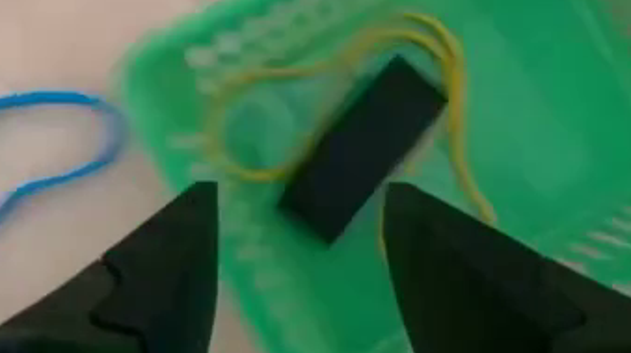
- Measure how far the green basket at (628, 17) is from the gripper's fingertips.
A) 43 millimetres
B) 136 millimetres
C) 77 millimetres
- B)
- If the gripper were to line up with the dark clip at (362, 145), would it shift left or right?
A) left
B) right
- B)
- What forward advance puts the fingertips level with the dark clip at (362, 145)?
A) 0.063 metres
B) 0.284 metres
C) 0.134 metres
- A)
